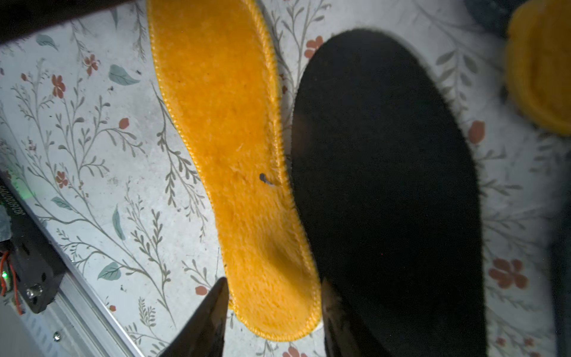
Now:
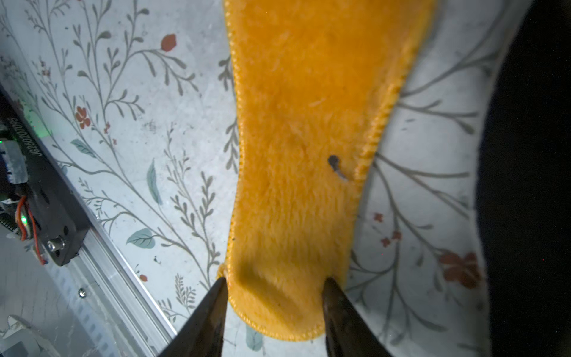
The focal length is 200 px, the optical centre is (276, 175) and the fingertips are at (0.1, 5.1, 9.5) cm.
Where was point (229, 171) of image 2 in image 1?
[170, 206]
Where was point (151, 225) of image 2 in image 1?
[117, 258]
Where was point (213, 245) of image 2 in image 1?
[165, 265]
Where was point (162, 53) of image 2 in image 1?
[119, 130]
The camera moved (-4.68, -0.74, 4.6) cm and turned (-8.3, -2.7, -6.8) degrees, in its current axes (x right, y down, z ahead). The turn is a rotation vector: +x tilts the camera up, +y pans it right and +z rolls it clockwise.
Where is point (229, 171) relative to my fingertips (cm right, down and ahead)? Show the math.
Same point in image 1: (170, 206)
Lens distortion: small
With the camera's turn undone = (170, 206) rotated by (8.3, 2.7, 6.8) degrees = (181, 165)
Parallax in x = 181 - 229 = -48 px
Pixels from centre = 181 - 276 = -95 px
Depth = (focal length * move right - pixels from centre * move ahead) / parallax = (200 * (-4.68) - (-95) * 4.6) / (-48) = (-936 - (-437)) / (-48) = -499 / (-48) = 10.4 cm
Right of the camera = (x - centre x) * depth / focal length = (229 - 276) * 10.4 / 200 = -2.4 cm
Down from the camera = (y - centre y) * depth / focal length = (171 - 175) * 10.4 / 200 = -0.2 cm
From the fingertips = (right, down, depth) - fingertips = (-2.4, -0.2, 10.4) - (0.1, 5.1, 9.5) = (-2.5, -5.3, 0.9) cm
Is that point where the fingertips would close? no
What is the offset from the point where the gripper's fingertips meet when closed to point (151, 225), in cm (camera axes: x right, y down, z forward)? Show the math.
Same point in image 1: (117, 258)
Lens distortion: small
With the camera's turn undone = (117, 258) rotated by (8.3, 2.7, 6.8) degrees = (131, 207)
Parallax in x = 131 - 151 = -20 px
Pixels from centre = 131 - 276 = -145 px
Depth = (focal length * move right - pixels from centre * move ahead) / parallax = (200 * (-4.68) - (-145) * 4.6) / (-20) = (-936 - (-667)) / (-20) = -269 / (-20) = 13.4 cm
Right of the camera: about -8.3 cm
Down from the camera: about 3.1 cm
From the fingertips = (right, down, depth) - fingertips = (-8.3, 3.1, 13.4) - (0.1, 5.1, 9.5) = (-8.4, -2.0, 3.9) cm
Is that point where the fingertips would close? no
